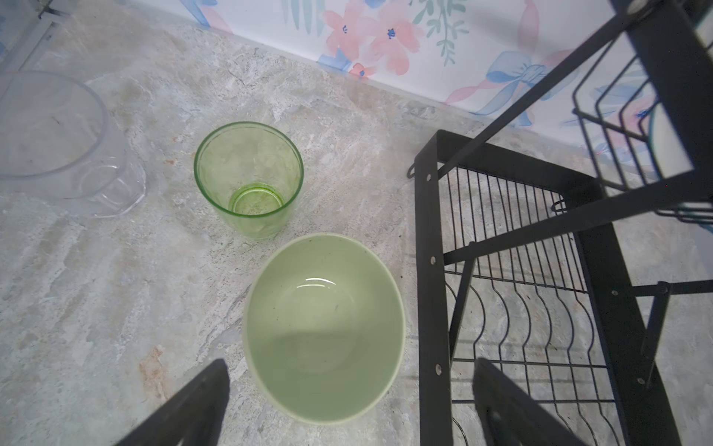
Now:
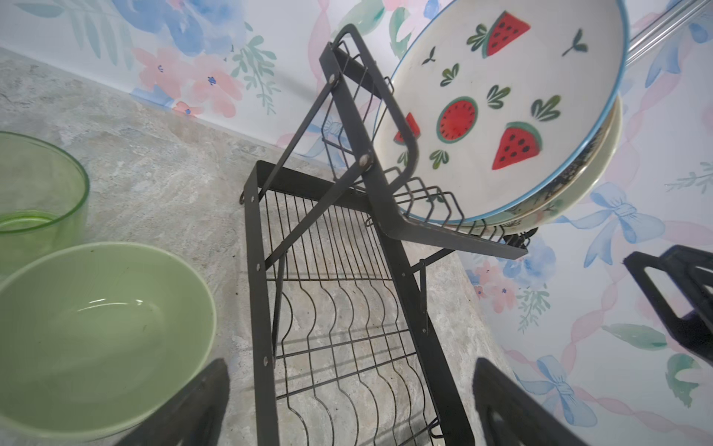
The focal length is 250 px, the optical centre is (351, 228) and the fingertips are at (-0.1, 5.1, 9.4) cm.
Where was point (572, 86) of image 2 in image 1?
out of view
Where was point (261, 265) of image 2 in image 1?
[438, 257]
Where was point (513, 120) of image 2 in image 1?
out of view
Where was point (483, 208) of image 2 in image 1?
out of view
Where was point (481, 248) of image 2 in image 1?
out of view
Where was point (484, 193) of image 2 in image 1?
out of view
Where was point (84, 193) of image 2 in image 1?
[300, 177]
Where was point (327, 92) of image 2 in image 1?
[621, 29]
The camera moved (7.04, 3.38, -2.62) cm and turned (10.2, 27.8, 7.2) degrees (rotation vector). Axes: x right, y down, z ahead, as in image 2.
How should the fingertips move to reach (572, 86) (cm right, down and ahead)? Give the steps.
Same point in image 1: out of view, so can't triangulate
Depth ≈ 17.0 cm
Right of the camera ≈ 15.1 cm
Down from the camera ≈ -9.1 cm
From the fingertips = (right, down, depth) - fingertips = (15.1, -9.1, 17.0) - (-0.1, 5.1, 9.4) = (15.2, -14.2, 7.6) cm
Is that point where the fingertips would close? no
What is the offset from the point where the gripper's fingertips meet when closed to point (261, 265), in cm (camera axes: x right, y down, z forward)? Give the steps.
Same point in image 1: (438, 257)
Lens distortion: small
Corrected for the turn = (438, 257) rotated by (-10.2, -27.8, -7.2) degrees = (320, 298)
Parallax in x = 320 - 261 = 59 px
Pixels from centre = 320 - 351 = -31 px
Depth = (focal length * move right - pixels from centre * move ahead) / parallax = (250 * 7.04 - (-31) * (-2.62)) / 59 = (1760 - 81.22) / 59 = 1678.78 / 59 = 28.5 cm
Right of the camera ≈ -10.2 cm
Down from the camera ≈ 3.9 cm
From the fingertips = (right, down, depth) - fingertips = (-10.2, 3.9, 28.5) - (-0.1, 5.1, 9.4) = (-10.1, -1.2, 19.1) cm
Is that point where the fingertips would close? no
